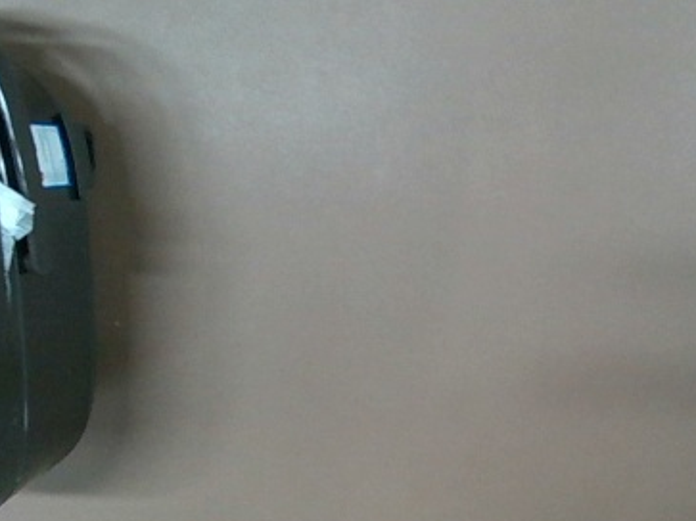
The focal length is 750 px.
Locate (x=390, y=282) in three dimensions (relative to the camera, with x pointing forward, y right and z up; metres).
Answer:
(0.632, 0.037, -0.019)

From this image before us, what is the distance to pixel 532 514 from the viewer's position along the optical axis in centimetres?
63.7

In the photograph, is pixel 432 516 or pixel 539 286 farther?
pixel 432 516

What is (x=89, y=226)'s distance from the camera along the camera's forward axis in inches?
24.40

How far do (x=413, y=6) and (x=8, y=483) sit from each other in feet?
1.525

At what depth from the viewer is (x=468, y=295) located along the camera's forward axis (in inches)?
24.46

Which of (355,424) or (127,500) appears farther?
(127,500)

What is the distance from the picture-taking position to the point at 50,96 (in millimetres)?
596

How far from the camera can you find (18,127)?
1.707 feet

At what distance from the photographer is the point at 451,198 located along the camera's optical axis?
613 millimetres

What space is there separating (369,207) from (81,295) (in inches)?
9.33

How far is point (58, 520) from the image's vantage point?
72.1cm

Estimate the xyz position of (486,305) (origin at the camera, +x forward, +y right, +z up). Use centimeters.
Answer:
(61.9, 11.7, -3.8)

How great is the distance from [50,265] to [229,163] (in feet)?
0.537

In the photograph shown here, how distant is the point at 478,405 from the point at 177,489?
28.9 cm

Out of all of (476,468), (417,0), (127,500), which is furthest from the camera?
(127,500)

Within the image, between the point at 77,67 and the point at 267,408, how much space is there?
1.070 feet

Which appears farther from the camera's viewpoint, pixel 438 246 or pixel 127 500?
pixel 127 500

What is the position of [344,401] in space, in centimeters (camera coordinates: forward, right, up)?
(65.4, -0.2, -12.4)

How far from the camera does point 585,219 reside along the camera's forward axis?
23.46 inches

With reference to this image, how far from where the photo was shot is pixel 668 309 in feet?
1.943

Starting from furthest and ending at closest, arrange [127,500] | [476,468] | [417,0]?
[127,500]
[476,468]
[417,0]

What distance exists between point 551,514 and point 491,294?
8.20 inches
